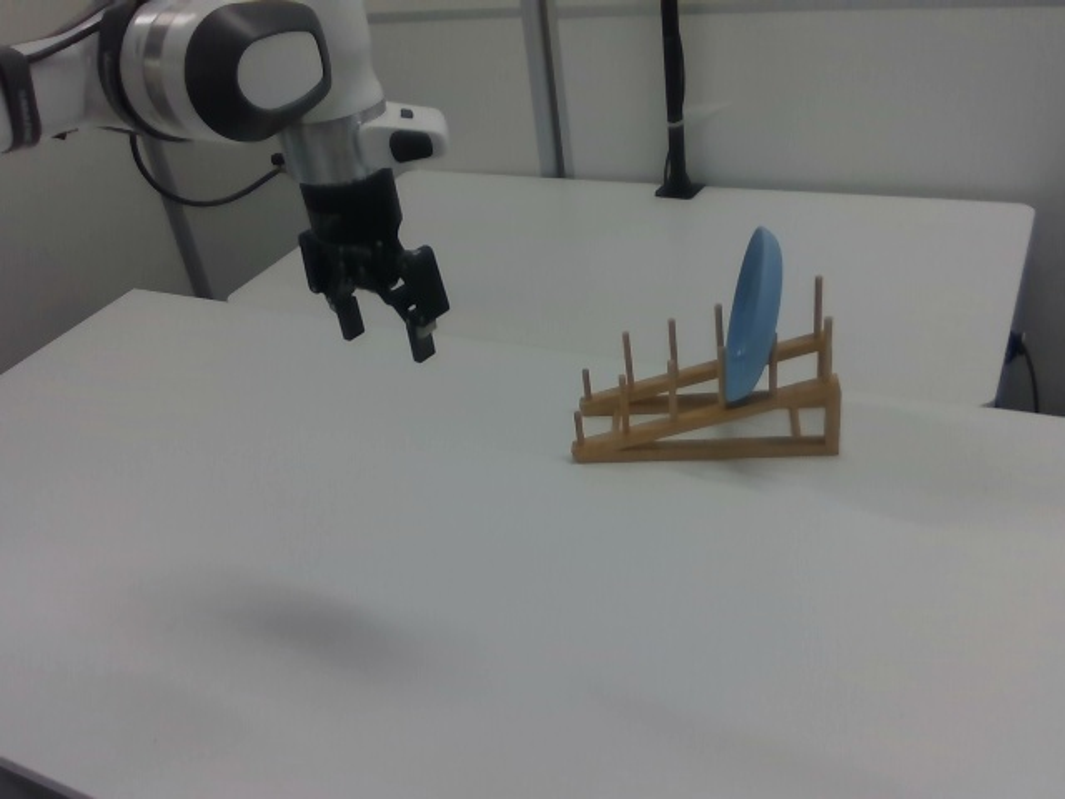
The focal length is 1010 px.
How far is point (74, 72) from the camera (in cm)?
69.7
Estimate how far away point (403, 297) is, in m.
0.841
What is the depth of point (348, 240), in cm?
80.8
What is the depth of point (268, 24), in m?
0.670
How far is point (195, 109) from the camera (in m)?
0.663
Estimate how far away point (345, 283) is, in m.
0.885
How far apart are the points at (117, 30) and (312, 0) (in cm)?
13.4
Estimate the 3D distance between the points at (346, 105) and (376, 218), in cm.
9.4
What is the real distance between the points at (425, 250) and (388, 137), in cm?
9.5
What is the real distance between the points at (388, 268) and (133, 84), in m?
0.234
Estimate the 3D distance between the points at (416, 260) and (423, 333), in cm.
7.0
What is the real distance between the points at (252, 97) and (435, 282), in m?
0.216
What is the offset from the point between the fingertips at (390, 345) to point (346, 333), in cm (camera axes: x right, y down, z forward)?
-4.1, -1.1, 1.5
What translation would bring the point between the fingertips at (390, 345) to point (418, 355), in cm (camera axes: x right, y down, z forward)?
3.0, 1.1, -4.0
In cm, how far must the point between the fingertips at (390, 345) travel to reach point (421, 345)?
5.5
